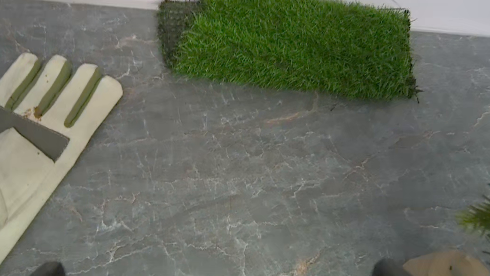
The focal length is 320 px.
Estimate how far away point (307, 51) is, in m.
0.460
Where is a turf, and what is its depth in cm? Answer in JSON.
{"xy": [271, 38], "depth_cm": 45.2}
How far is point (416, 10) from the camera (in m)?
0.570
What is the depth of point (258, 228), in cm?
35.2
